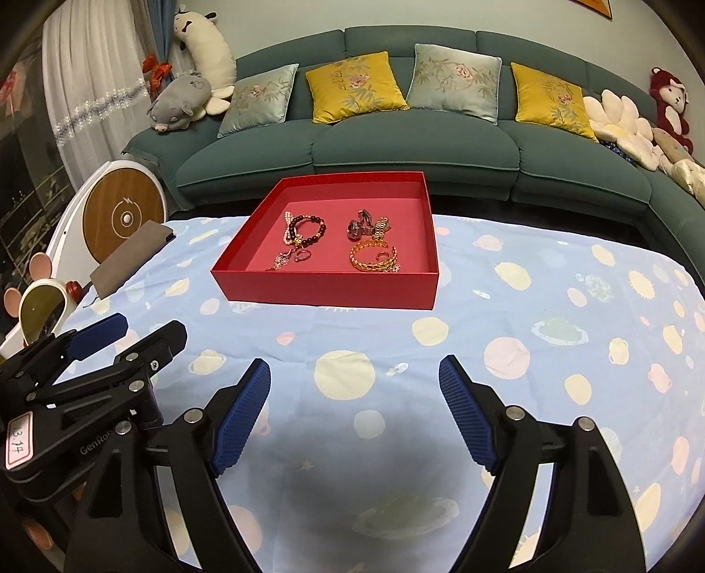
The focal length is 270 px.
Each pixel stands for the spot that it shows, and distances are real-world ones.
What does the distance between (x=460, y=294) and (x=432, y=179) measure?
0.658 metres

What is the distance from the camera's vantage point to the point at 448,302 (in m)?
0.268

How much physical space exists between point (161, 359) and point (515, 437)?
15.4cm

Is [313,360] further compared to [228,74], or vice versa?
[228,74]

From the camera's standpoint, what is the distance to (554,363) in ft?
0.645

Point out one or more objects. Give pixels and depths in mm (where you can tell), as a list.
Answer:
- small ring (304, 254)
- shallow red box (326, 291): 265 mm
- gold bangle (373, 258)
- watch (359, 227): 361 mm
- brown notebook (128, 260): 402 mm
- dark bead bracelet (309, 229)

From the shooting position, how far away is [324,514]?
0.143m

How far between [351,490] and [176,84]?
162.0 cm

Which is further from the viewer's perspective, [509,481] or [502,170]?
[502,170]

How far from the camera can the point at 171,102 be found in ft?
2.712

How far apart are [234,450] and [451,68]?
134.9 cm

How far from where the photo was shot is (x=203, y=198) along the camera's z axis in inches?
42.76

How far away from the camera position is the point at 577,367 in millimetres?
187

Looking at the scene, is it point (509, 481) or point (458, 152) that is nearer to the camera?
point (509, 481)

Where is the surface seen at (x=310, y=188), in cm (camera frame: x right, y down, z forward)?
(-7.2, -16.6, 44.0)

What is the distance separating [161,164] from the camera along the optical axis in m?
0.954

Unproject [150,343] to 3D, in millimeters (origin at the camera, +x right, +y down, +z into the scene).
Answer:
(-103, 29, 108)

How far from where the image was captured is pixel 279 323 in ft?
0.902
